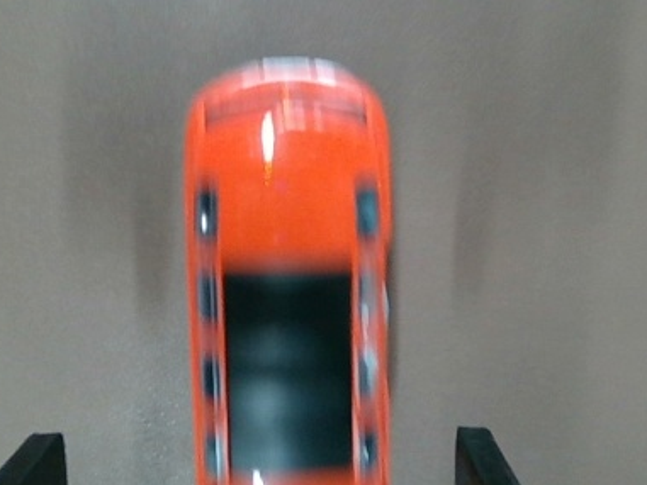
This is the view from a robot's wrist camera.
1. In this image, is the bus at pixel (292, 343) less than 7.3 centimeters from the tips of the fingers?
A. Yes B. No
A
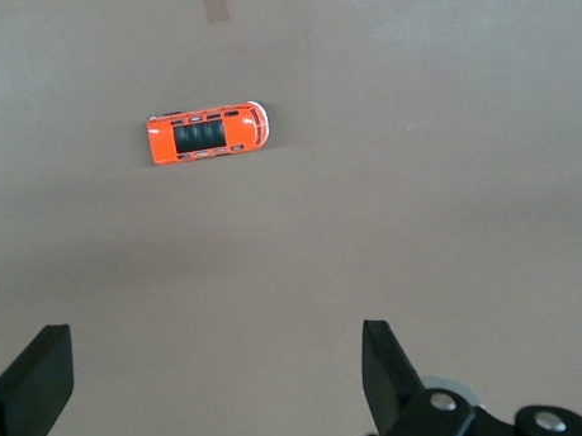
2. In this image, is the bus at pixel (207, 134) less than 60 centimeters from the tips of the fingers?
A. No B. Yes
B
